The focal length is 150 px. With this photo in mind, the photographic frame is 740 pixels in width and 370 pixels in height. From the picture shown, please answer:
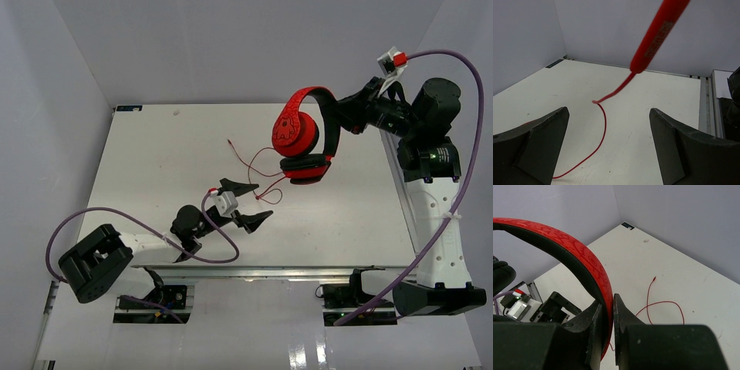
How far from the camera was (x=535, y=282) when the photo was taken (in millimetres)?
881

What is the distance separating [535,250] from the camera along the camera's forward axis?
0.836 meters

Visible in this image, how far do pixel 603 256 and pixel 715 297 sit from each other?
0.584m

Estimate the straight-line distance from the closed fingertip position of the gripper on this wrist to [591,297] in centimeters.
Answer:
58.5

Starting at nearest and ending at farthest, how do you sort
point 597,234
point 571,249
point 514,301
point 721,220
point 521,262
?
point 571,249 → point 514,301 → point 721,220 → point 521,262 → point 597,234

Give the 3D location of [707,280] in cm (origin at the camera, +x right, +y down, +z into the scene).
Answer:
(38.3, 0.4, 63.5)

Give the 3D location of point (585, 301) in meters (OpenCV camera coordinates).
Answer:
(-0.149, 0.103, 0.716)

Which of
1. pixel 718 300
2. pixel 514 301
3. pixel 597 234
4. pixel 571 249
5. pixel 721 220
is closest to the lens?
pixel 571 249

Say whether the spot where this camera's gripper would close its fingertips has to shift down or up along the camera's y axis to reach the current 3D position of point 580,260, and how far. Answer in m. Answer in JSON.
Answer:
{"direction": "up", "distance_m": 0.029}

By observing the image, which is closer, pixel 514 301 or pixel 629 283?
pixel 514 301

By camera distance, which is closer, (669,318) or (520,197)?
(669,318)

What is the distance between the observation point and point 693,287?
24.85 inches

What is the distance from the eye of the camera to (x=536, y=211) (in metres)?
0.726

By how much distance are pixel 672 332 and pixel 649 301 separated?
62.5cm

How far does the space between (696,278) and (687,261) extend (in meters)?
0.106

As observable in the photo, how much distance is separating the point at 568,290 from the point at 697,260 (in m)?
0.661

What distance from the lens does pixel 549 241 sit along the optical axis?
99 mm

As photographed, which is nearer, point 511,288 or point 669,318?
point 669,318

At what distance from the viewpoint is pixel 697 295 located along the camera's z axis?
605mm

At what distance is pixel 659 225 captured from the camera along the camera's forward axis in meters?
0.794

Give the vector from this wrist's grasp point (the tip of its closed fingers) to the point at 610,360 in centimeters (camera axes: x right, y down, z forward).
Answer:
(-1.5, 27.2, 38.5)

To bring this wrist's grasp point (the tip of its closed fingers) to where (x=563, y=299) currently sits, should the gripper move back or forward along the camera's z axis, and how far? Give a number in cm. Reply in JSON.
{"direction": "forward", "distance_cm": 25.6}

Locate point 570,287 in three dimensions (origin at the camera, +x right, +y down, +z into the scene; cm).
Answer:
(-24.2, 4.0, 79.2)

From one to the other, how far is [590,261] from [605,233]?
990 millimetres

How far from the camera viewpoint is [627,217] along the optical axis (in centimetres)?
97.7

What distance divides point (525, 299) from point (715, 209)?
64.8 centimetres

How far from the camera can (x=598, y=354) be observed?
0.098 meters
